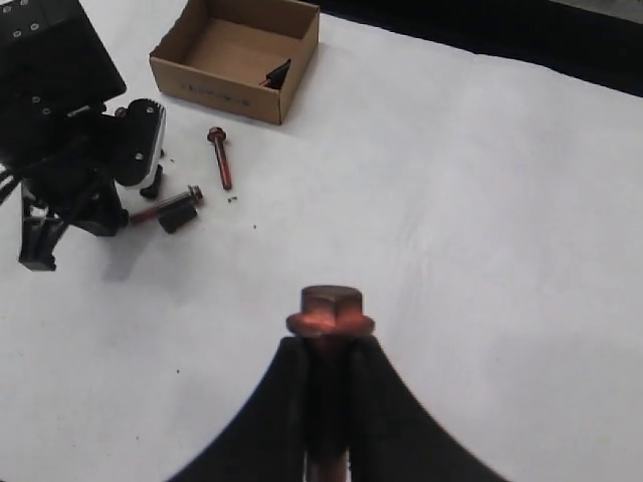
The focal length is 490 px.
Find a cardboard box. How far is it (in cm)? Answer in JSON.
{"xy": [236, 51], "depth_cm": 60.2}
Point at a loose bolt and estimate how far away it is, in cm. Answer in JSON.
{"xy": [219, 157], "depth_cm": 51.9}
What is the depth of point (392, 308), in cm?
45.3
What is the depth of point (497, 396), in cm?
41.8
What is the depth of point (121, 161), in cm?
36.0
